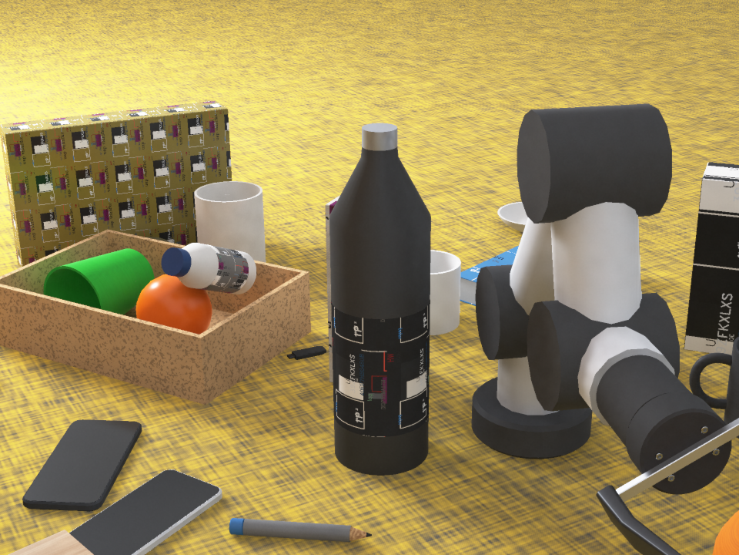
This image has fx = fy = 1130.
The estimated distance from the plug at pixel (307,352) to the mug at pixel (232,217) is 0.26 metres.
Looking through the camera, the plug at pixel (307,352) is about 1.25 metres away.
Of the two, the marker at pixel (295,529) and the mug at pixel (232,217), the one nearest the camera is the marker.
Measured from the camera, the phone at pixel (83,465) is 1.03 metres away.
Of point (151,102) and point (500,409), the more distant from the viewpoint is point (151,102).
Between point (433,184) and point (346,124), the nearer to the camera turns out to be point (433,184).
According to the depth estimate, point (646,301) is 0.88 metres from the camera.
